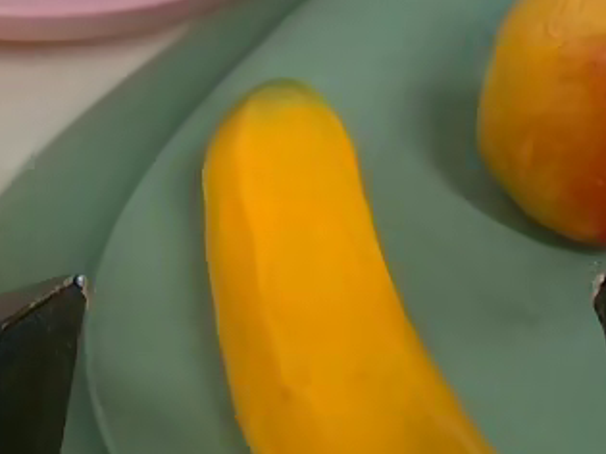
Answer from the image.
Report the depth difference of the spot at pixel <589, 35> with respect to the spot at pixel <345, 451>.

approximately 26 mm

For the log: distance between the spot at pixel <197, 252> and the spot at pixel <345, 451>?

approximately 61 mm

From the viewpoint of this shot, is the spot at pixel <52, 70> under 300 mm away? Write 1 for yes and 0 for no.

1

How far does the camera sit from the spot at pixel <197, 252>?

approximately 169 mm

Is the spot at pixel <189, 201> less than 300 mm away from where the picture was taken? Write 1 for yes and 0 for no.

1

So how far away from us is the spot at pixel <49, 33> in this picture?

approximately 187 mm

What is the depth value of the spot at pixel <172, 199>?

approximately 175 mm

